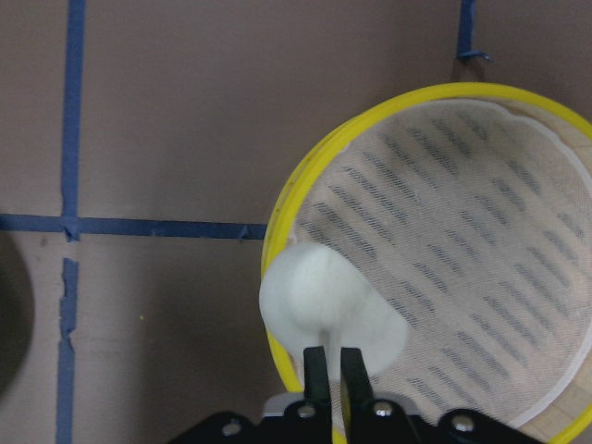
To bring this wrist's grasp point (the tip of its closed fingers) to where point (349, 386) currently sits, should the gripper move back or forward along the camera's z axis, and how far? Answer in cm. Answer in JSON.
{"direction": "back", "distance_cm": 2.9}

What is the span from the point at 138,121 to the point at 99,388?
6.71 inches

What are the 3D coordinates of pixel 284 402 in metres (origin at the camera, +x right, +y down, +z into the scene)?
(-0.004, 0.050, 0.121)

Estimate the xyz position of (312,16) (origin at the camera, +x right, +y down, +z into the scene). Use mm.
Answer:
(9, -131, 271)

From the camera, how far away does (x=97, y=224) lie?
265mm

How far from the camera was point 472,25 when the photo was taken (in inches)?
11.14

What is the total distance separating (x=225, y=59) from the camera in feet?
0.877

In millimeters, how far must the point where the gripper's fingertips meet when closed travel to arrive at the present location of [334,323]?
27

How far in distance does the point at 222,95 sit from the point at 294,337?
161mm

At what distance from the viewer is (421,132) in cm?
24.6

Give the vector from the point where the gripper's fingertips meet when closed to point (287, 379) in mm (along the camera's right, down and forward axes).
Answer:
(-18, 22, 57)

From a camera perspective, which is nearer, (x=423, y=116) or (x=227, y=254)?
(x=423, y=116)

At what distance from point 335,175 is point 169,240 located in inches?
4.48

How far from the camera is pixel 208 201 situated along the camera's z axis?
0.272 m

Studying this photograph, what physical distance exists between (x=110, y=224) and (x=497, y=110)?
239 millimetres

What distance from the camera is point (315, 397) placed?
12.4cm

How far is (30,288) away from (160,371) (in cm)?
9.5

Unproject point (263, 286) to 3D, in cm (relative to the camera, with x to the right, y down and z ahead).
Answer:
(-1.6, 2.8, 19.2)

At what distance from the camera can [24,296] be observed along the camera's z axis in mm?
263

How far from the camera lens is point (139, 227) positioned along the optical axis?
26.8 centimetres

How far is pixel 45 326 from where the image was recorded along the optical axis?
266mm

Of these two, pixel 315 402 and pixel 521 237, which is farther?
pixel 521 237

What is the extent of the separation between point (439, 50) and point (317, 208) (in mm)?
141

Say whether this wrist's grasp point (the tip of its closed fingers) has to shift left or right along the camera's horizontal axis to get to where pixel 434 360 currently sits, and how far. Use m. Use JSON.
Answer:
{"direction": "right", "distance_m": 0.071}

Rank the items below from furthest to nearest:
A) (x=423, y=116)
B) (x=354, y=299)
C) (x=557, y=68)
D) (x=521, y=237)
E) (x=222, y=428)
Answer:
(x=557, y=68), (x=521, y=237), (x=423, y=116), (x=354, y=299), (x=222, y=428)

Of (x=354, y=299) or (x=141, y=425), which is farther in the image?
(x=141, y=425)

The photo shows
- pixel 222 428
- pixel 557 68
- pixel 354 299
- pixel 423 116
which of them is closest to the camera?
pixel 222 428
